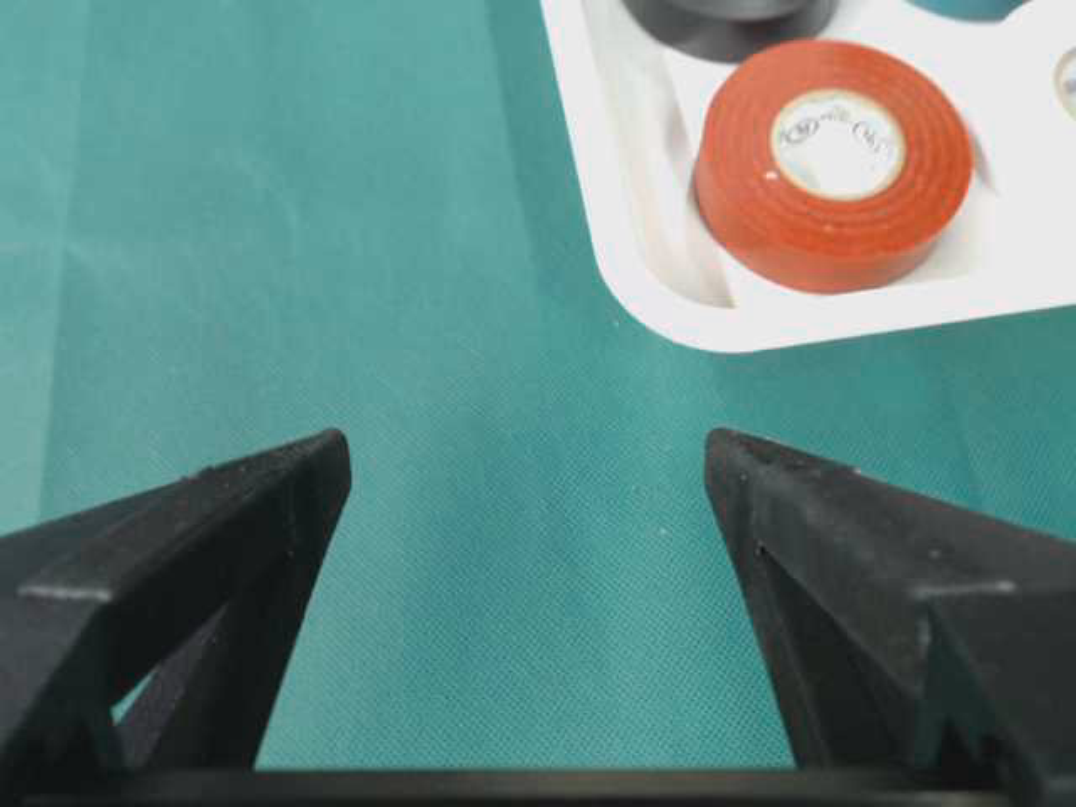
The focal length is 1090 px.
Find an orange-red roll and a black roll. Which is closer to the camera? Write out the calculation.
Orange-red roll: pixel (812, 242), depth ≈ 29.0 cm
Black roll: pixel (708, 29), depth ≈ 32.7 cm
Compare the depths: 29.0 < 32.7
Closer: orange-red roll
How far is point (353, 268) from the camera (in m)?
0.311
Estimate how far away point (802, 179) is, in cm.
31.4
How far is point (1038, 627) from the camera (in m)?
0.081
